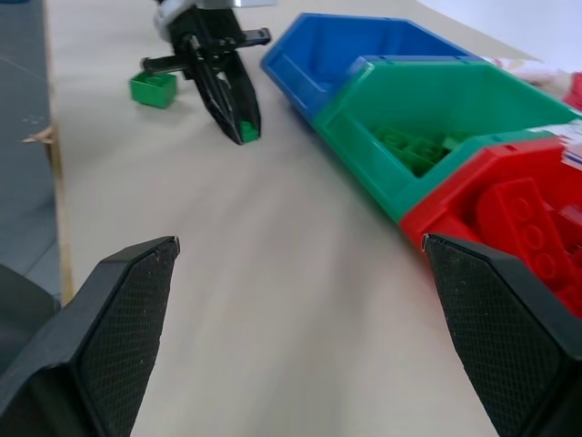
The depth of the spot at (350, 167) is 275 millimetres.
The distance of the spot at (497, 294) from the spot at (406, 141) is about 260 millimetres.
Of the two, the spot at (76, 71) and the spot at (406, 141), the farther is the spot at (76, 71).
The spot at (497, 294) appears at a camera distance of 70 millimetres.
